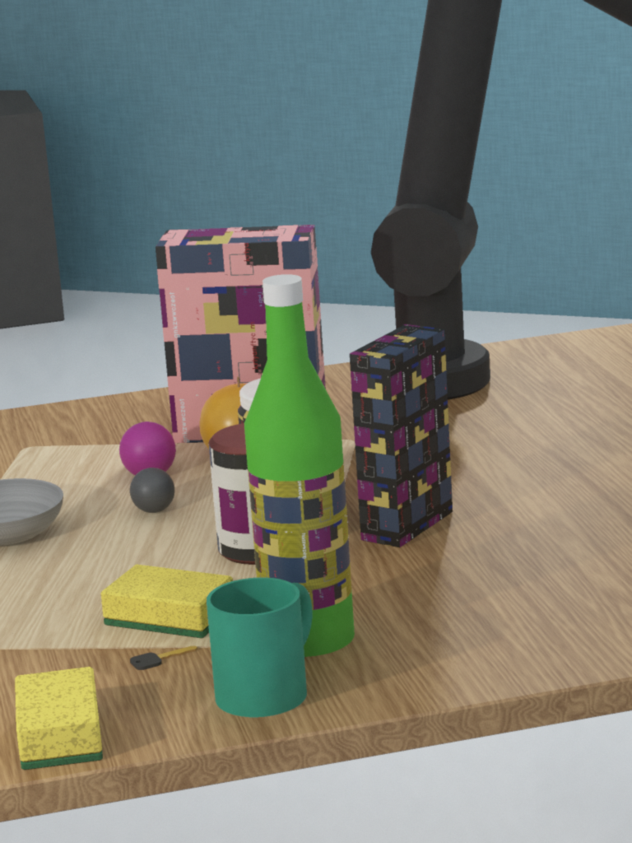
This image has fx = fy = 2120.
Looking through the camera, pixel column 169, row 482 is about 2.0 m away.
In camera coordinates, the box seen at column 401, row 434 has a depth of 1.9 m.
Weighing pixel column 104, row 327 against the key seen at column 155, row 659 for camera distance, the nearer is the key seen at column 155, row 659.
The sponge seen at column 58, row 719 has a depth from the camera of 1.5 m.
